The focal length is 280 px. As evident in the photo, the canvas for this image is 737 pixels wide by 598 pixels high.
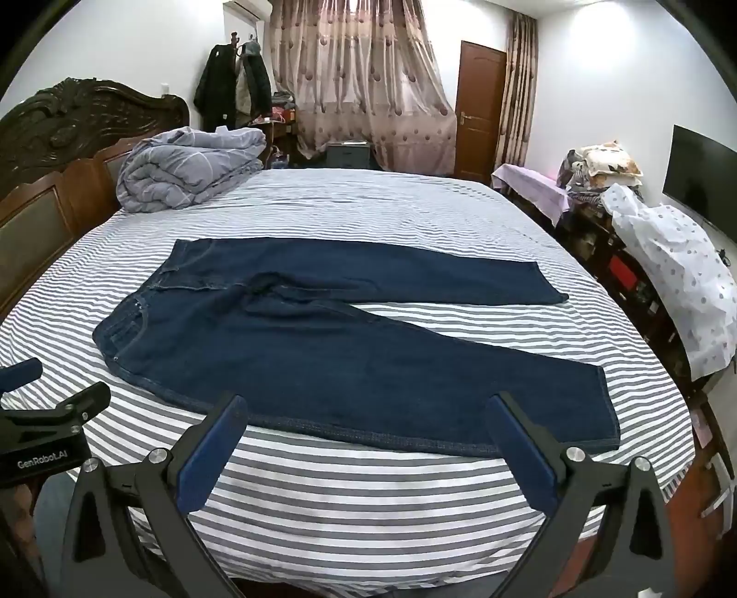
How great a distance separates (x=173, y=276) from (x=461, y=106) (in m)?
3.755

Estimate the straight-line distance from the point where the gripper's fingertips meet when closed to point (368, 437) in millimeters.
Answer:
201

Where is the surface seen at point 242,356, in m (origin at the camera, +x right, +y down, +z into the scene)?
(-0.176, 0.062, 0.376)

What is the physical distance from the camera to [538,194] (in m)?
1.923

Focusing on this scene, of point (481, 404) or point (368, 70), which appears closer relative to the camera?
point (481, 404)

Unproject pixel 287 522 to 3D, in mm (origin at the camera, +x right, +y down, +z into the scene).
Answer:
(-78, 210, 218)

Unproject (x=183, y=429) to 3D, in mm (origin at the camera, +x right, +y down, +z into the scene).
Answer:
(-227, 146, 277)

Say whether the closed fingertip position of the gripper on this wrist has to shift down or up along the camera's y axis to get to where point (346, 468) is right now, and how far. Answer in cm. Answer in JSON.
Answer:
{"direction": "down", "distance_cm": 13.1}

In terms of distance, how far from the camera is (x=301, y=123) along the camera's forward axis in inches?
112.42

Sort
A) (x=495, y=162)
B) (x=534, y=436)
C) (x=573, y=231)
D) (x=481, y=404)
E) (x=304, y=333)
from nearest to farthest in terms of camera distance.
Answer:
1. (x=534, y=436)
2. (x=481, y=404)
3. (x=304, y=333)
4. (x=573, y=231)
5. (x=495, y=162)

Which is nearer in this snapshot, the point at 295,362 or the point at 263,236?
the point at 295,362

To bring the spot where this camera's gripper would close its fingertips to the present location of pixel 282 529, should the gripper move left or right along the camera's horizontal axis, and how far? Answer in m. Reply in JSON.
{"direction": "left", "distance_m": 0.083}

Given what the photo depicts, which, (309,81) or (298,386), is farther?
(309,81)

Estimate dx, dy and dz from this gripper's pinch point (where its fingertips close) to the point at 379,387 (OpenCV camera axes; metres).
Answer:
(0.018, 0.059, 0.224)

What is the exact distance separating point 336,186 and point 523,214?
851 millimetres

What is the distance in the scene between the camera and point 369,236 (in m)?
0.707

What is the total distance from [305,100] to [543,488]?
3.773 metres

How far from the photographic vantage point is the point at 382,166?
3.224 metres

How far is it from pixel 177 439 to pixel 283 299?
287 millimetres

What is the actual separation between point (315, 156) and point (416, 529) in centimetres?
372.9

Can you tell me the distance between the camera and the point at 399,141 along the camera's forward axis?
9.878 feet

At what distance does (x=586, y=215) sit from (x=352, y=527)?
2227 mm

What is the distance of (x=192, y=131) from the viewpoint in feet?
2.706

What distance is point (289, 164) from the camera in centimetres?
304.8

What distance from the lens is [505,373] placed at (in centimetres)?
37.1

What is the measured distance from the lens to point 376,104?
269.4 cm

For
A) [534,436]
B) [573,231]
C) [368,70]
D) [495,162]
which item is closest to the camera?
[534,436]
